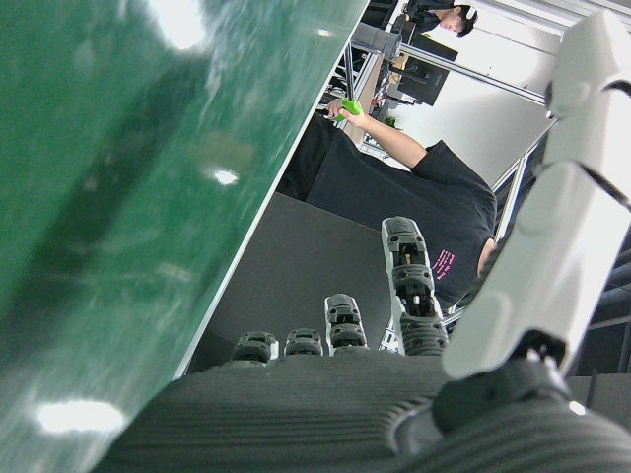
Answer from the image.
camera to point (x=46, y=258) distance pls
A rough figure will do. 4 in
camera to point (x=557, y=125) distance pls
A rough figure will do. 3 in
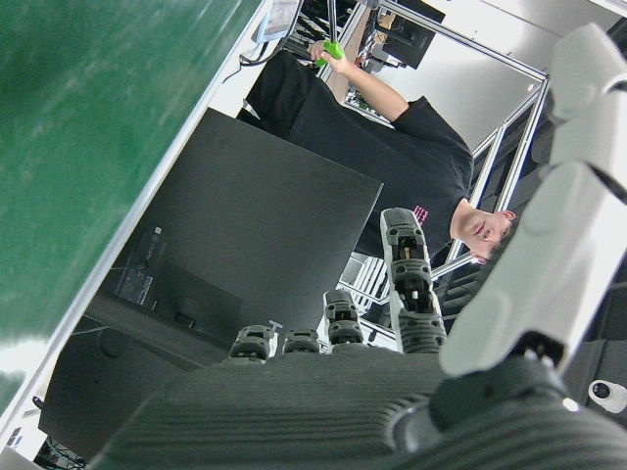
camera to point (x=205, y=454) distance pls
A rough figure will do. 3 in
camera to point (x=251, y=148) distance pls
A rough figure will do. 23 in
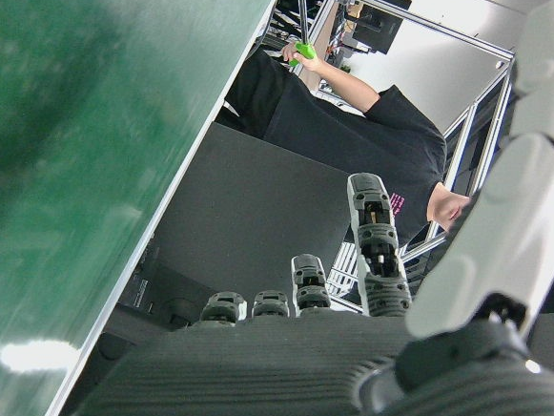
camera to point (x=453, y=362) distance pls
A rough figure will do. 3 in
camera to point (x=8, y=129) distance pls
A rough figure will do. 4 in
